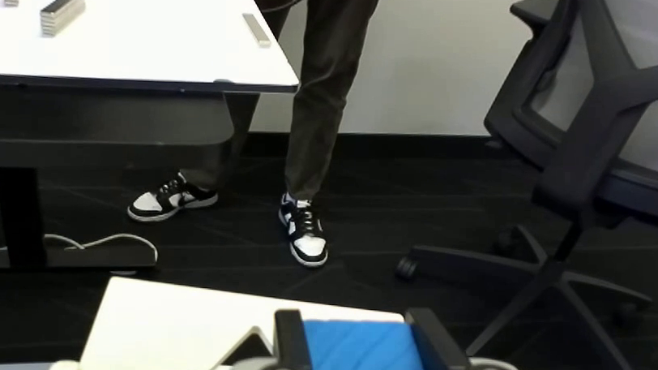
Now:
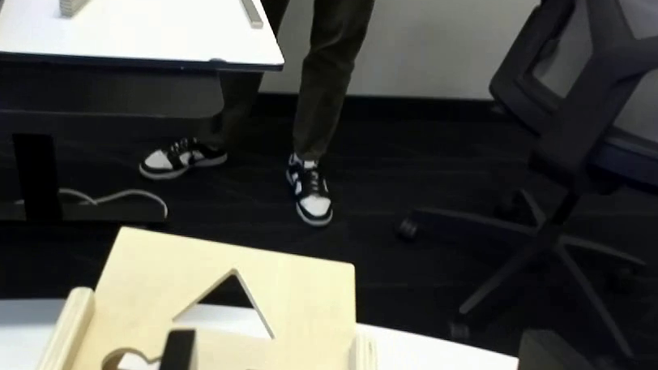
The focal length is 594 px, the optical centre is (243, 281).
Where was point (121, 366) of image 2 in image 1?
out of view
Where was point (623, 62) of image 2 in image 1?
[626, 92]
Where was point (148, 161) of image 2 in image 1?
[137, 204]
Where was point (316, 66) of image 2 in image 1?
[307, 103]
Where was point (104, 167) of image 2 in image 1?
[91, 211]
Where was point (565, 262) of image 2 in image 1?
[570, 298]
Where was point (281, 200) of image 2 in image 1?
[274, 241]
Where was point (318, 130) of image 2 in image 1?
[310, 168]
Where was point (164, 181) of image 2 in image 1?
[153, 223]
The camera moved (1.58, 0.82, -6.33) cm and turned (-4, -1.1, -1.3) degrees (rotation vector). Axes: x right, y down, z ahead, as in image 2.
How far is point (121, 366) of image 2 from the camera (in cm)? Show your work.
In image 1: out of view, so can't triangulate
Depth ≈ 26.0 cm
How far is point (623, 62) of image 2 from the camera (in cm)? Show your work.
In image 1: (626, 92)
Lens distortion: small
Corrected for the turn = (626, 92) rotated by (4, 1.1, 1.3) degrees = (657, 52)
Disparity in x = 657 − 623 = 34 px
Pixels from centre = 657 − 243 = 414 px
Depth = (focal length × move right − pixels from centre × move ahead) ÷ disparity = (594 × 1.58 − 414 × (-6.33)) ÷ 34 = (938.52 − (-2620.62)) ÷ 34 = 3559.14 ÷ 34 = 104.7 cm
